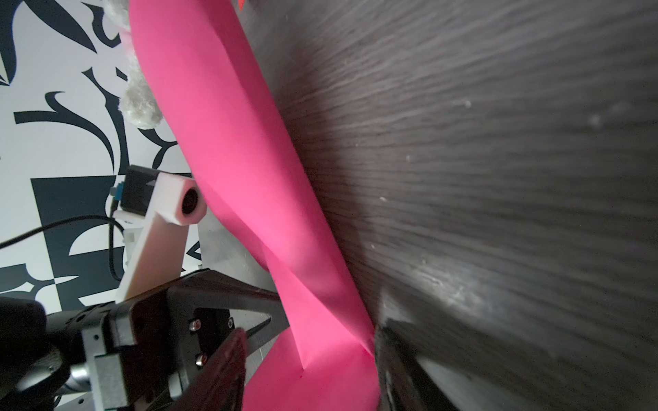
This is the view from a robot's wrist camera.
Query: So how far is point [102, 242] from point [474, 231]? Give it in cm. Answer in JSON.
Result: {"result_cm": 74.7}
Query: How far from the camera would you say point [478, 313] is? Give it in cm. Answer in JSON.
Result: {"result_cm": 6.6}
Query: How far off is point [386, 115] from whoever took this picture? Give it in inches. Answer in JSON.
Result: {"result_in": 3.1}
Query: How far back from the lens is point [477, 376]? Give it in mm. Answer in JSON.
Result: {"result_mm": 68}
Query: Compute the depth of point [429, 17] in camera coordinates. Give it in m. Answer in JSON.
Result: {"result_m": 0.064}
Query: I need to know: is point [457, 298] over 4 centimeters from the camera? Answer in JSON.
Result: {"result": true}
